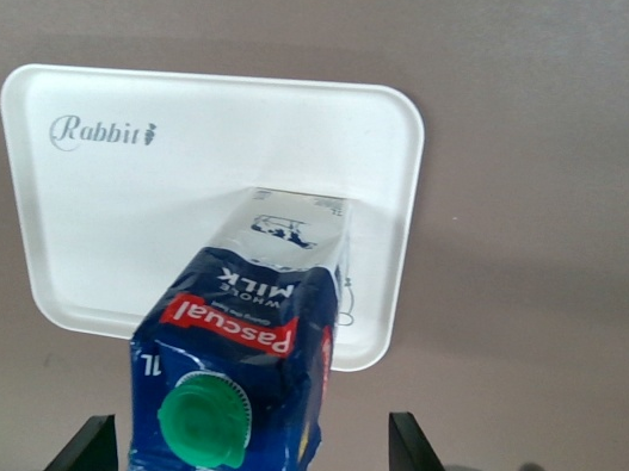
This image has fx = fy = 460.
Query: Teleop here, how wide is the green cap so I can set the jaws? (in mm) Digits only.
Result: 33
Query: what depth is the green cap at
(in mm) Digits only.
Result: 162
